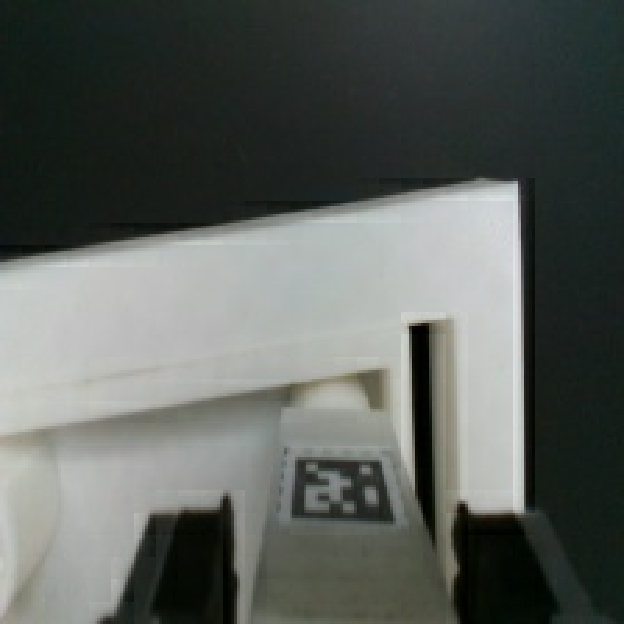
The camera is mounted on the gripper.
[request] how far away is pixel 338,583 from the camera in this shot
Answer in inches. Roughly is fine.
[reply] That's 3 in.
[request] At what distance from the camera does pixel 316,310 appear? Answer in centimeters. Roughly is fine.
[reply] 12 cm or so.
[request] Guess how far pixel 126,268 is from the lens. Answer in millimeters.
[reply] 121 mm, roughly.
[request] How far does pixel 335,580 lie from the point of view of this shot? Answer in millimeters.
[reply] It's 69 mm away.
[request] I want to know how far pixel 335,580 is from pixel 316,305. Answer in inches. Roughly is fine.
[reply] About 2 in.
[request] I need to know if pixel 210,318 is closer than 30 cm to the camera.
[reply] Yep
